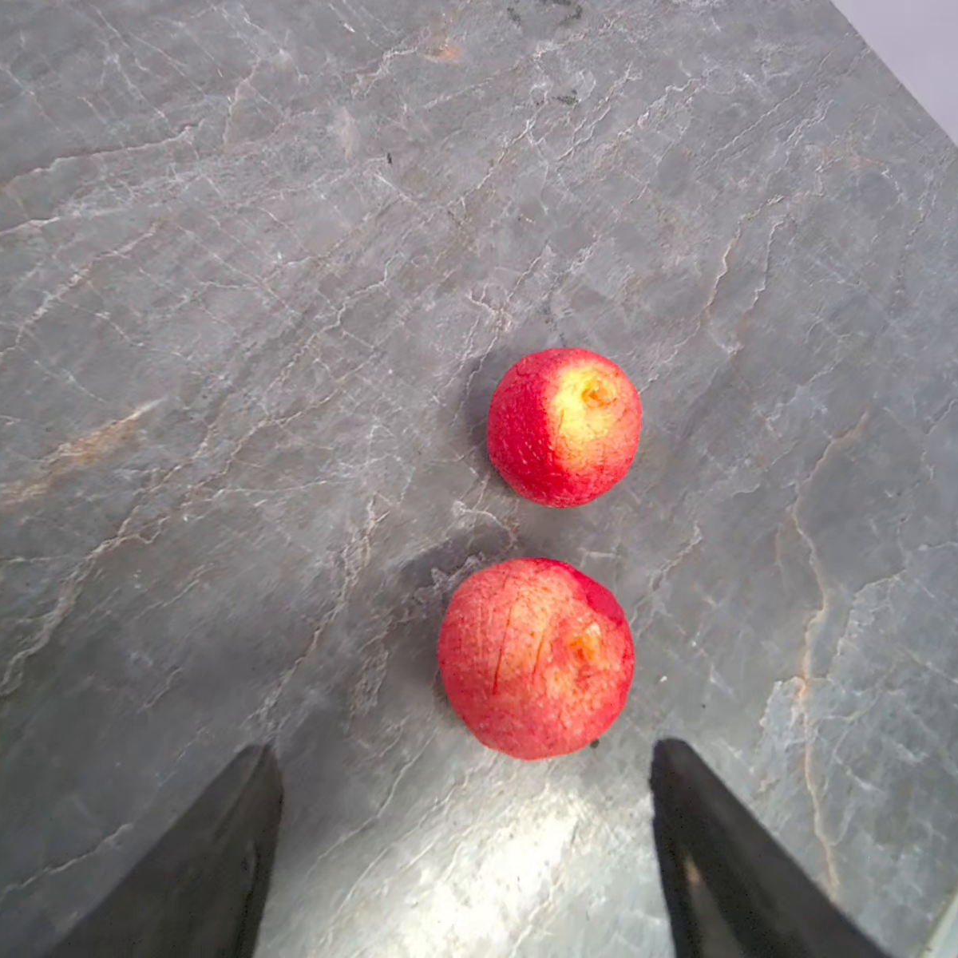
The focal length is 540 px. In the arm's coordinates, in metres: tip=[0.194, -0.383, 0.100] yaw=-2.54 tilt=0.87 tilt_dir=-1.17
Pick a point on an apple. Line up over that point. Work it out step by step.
Apple: at (535, 657)
Where the gripper would land: (382, 748)
Offset right in the picture ≈ 0.034 m
Offset up in the picture ≈ 0.023 m
Picture right, in the arm's axes = (cos(yaw), sin(yaw)) = (cos(-2.54), sin(-2.54)) = (-0.824, -0.566)
Picture up, in the arm's axes = (-sin(yaw), cos(yaw)) = (0.566, -0.824)
Move = offset right × picture right + offset up × picture up = 0.034 × (-0.824, -0.566) + 0.023 × (0.566, -0.824) = (-0.015, -0.038) m
New position = tip + move = (0.194, -0.383) + (-0.015, -0.038) = (0.179, -0.421) m
Distance to move = √((-0.015)² + (-0.038)²) = 0.041 m
Lined up before the move (within 0.02 m)? 0.041 ≥ 0.02, so no
